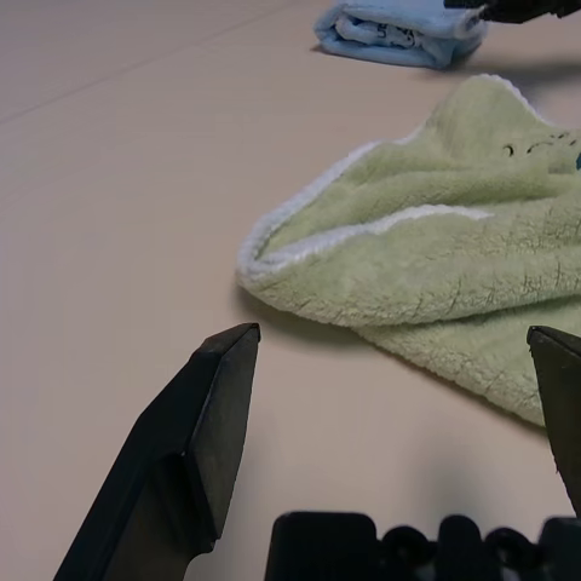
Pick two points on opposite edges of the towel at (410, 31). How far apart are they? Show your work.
Real span ≈ 16.7 cm
Endpoints: (316, 23), (481, 38)
Apparent span = √((481 − 316)² + (38 − 23)²) = 166 px
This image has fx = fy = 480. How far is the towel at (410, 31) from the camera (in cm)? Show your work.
Distance from the camera = focal length × real span / apparent span = 480 × 16.7 / 166 = 48.3 cm
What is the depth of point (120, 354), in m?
0.21
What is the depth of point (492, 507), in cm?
16.7
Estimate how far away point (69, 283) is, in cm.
24.3
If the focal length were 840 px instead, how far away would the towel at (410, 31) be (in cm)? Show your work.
Distance from the camera = focal length × real span / apparent span = 840 × 16.7 / 166 = 84.5 cm
